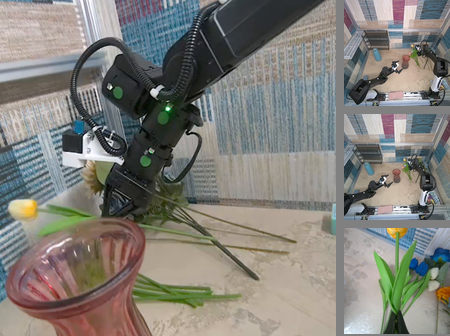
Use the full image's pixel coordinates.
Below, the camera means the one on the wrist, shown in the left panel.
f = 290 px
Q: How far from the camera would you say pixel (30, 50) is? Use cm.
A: around 63.4 cm
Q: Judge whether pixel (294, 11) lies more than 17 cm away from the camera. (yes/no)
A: yes
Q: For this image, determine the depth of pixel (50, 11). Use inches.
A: around 26.9 in
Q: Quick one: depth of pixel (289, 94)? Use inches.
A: around 25.0 in
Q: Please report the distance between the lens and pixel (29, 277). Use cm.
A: around 19.9 cm
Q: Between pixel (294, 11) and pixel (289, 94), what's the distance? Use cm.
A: around 35.6 cm
